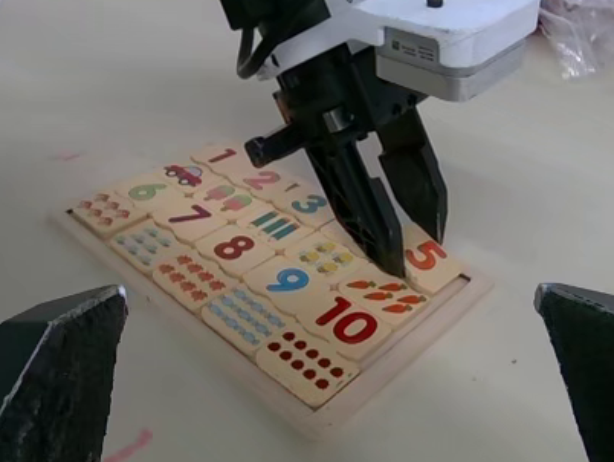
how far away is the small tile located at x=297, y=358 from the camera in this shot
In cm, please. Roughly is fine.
I'd say 25 centimetres.
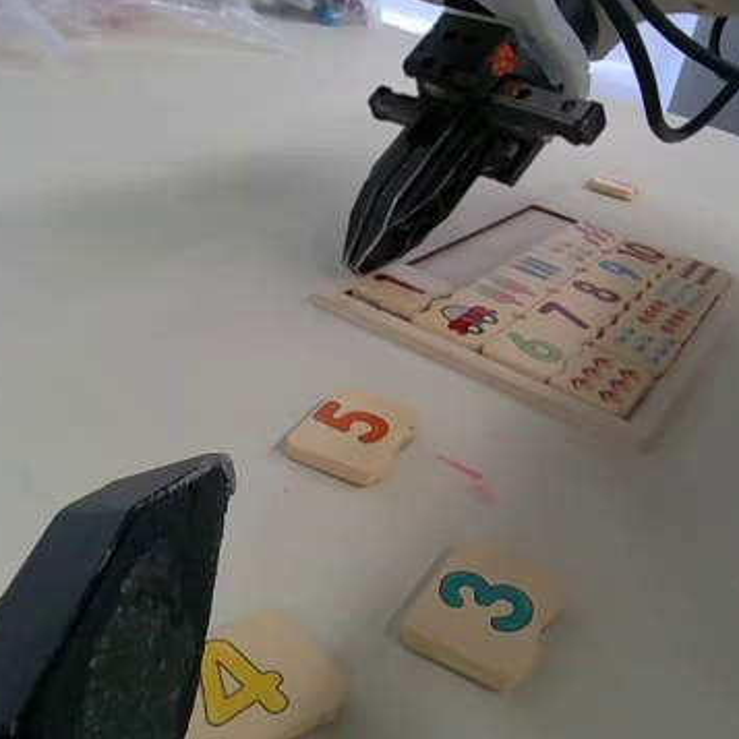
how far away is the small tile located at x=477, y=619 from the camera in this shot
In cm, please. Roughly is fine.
I'd say 17 centimetres.
